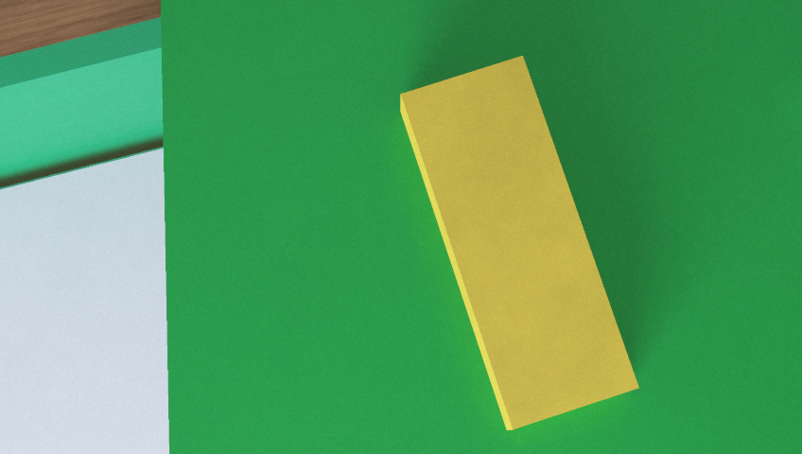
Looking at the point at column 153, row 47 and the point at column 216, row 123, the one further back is the point at column 153, row 47.
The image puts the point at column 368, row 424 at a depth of 57 cm.
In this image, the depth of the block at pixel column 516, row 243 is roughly 55 cm.
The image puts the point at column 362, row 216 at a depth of 58 cm.
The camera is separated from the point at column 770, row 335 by 57 cm.
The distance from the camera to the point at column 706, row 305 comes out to 58 cm.
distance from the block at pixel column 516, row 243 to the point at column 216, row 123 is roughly 14 cm
